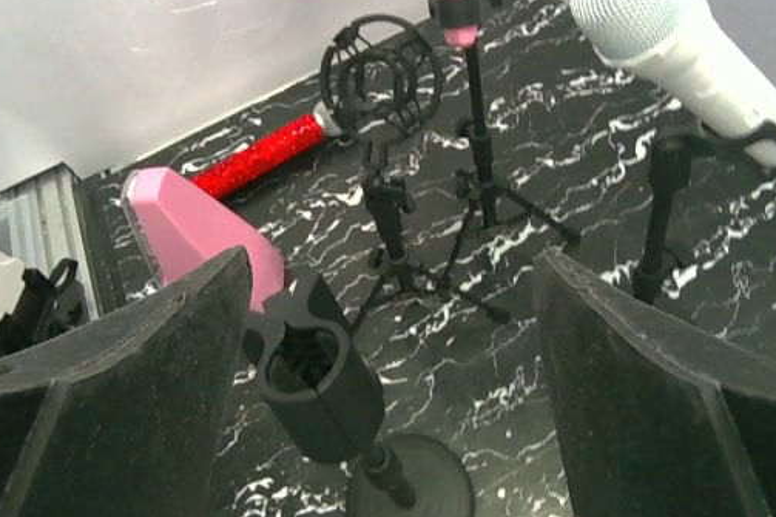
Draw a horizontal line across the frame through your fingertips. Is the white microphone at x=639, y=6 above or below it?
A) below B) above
B
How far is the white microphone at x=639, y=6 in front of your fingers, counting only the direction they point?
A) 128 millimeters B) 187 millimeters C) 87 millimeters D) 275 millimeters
A
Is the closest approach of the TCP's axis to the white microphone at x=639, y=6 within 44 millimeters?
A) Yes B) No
B
